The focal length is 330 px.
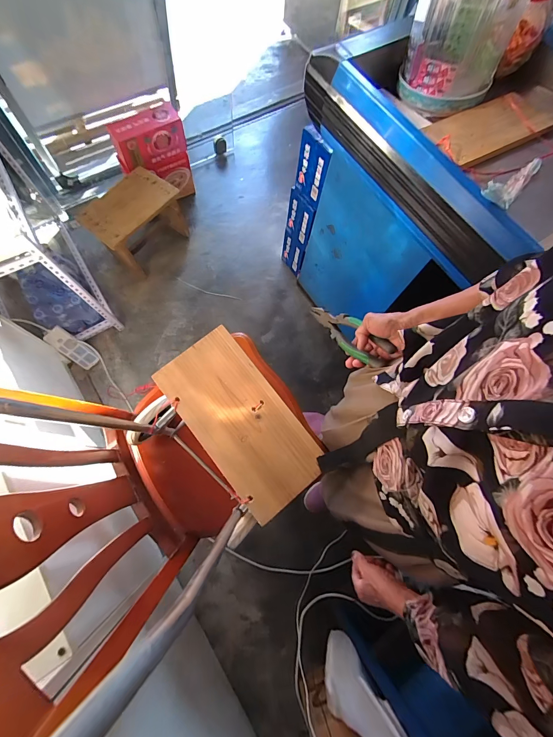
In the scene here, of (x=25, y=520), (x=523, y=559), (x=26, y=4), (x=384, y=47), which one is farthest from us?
(x=26, y=4)

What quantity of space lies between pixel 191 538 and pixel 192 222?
131.5 cm

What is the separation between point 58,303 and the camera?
1.143 meters

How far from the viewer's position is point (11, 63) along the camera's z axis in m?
1.031

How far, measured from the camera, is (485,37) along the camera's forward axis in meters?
0.685

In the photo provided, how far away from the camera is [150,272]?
1388 mm

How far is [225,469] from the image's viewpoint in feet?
1.995

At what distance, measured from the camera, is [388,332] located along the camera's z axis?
1.631 ft

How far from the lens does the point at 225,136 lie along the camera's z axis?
63.10 inches

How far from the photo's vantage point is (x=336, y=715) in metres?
0.862

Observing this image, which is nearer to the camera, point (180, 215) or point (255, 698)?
point (255, 698)

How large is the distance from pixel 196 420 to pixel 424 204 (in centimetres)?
60.8

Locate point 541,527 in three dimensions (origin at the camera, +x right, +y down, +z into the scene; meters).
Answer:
(0.153, 0.091, 0.195)

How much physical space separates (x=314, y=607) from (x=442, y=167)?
1.273 metres

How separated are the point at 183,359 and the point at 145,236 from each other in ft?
3.395

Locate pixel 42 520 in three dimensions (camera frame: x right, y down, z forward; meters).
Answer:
(-0.324, 0.207, 0.453)

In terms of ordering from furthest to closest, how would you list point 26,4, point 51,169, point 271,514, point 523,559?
point 51,169 → point 26,4 → point 271,514 → point 523,559

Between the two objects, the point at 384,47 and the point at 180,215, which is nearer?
the point at 384,47

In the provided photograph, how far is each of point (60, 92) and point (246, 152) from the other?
0.804 m

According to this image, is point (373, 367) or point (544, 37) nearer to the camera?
point (373, 367)

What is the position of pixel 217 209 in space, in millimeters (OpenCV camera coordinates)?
(-288, -777, 1532)

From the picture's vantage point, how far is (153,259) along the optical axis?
1401mm

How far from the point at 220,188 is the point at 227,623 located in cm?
177.5
